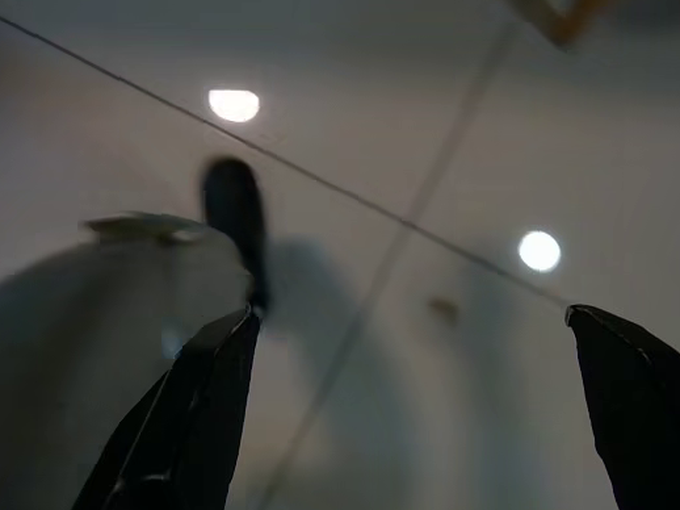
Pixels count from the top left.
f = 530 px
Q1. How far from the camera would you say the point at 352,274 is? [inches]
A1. 24.3 inches

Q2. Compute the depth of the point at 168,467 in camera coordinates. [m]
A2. 0.071 meters

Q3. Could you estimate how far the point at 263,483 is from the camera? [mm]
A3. 651 millimeters

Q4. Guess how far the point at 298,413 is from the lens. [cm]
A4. 63.7 centimeters

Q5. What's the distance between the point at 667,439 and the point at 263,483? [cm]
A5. 64.2 centimeters

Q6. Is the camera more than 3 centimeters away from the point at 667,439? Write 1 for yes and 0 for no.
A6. 1

